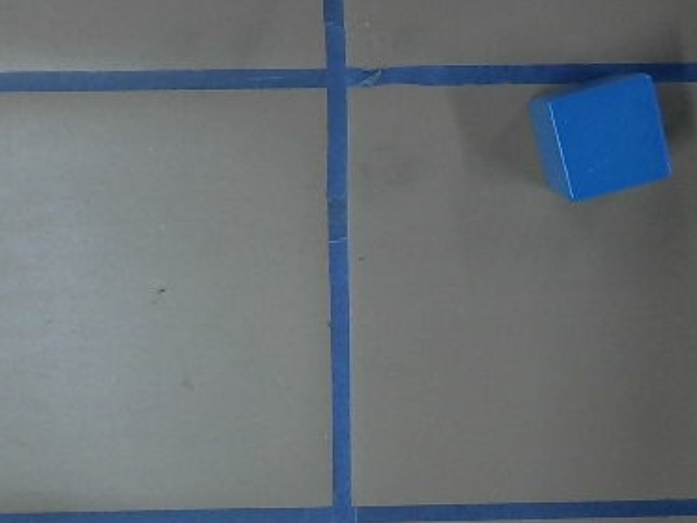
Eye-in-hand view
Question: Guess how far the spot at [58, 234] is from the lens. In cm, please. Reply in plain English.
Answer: That's 46.0 centimetres.

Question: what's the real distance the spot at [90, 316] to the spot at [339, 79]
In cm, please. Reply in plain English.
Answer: I get 18.2 centimetres.

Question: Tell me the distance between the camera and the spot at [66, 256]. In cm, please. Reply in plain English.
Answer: I'd estimate 46.2 centimetres.

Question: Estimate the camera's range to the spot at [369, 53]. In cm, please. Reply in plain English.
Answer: That's 43.9 centimetres.

